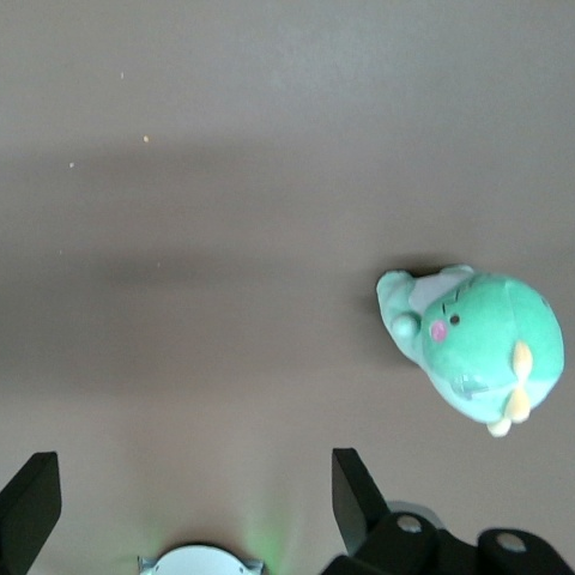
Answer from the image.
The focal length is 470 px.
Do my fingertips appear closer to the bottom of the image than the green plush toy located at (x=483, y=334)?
Yes.
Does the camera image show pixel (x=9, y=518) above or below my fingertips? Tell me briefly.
In the camera image, pixel (x=9, y=518) is below the fingertips.
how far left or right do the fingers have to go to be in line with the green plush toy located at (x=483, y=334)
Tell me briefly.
I'd say 21 centimeters right.
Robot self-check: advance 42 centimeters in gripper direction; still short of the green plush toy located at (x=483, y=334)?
no
